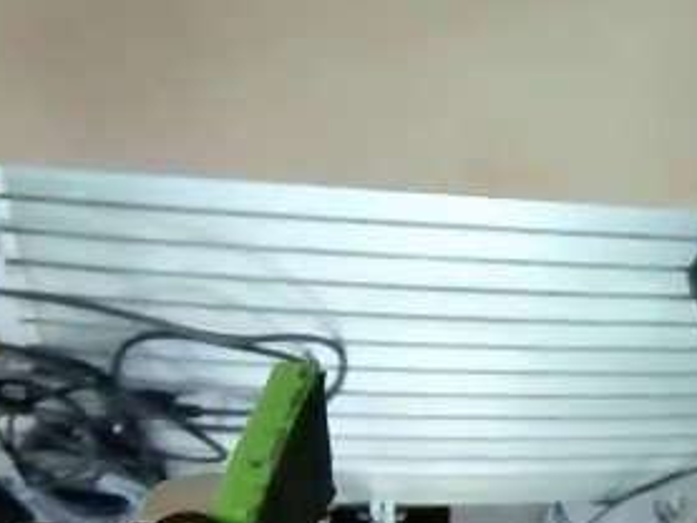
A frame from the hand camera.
> how far is the spot at pixel (x=554, y=300) from the spot at pixel (x=361, y=6) in real life
Answer in metres. Leave out the unit.
0.373
> Estimate the true distance between the spot at pixel (x=89, y=295) and the spot at pixel (x=179, y=212). Answer in metres. Leave out the unit.
0.104
> The spot at pixel (x=66, y=265) is how far from the camera in metres? Leave out the unit.
0.625
> Depth estimate for the spot at pixel (x=554, y=300), please. Answer in metres. Leave out the unit.
0.656
> Relative to the camera, is the spot at pixel (x=361, y=142) farther off than the spot at pixel (x=89, y=295)?
no
> Which would the camera see as farther away: the spot at pixel (x=179, y=212) or the spot at pixel (x=361, y=6)?
spot at pixel (x=179, y=212)
> Please give distance of the spot at pixel (x=595, y=511) from the spot at pixel (x=66, y=265). Answer in metres. Leave out the unit.
0.534
> How far is the spot at pixel (x=595, y=511) from me, looking through this camera in metres? Leave out the unit.
0.836
